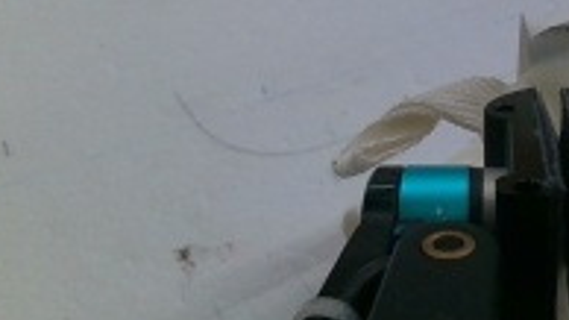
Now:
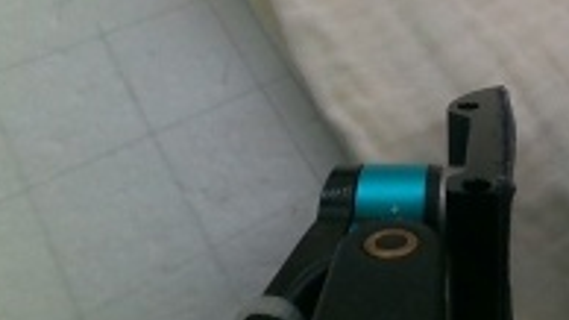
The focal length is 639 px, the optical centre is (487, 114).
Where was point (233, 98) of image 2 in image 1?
out of view
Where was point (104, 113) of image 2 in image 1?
out of view
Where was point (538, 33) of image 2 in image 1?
hidden
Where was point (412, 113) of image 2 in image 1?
out of view
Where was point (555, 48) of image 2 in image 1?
out of view
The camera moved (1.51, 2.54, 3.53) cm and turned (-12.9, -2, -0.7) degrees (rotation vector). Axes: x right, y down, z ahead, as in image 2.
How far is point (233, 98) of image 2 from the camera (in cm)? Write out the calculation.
Same point in image 1: out of view, so can't triangulate
Depth ≈ 11.5 cm
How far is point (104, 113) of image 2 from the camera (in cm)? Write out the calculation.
Same point in image 1: out of view, so can't triangulate
Depth ≈ 10.9 cm
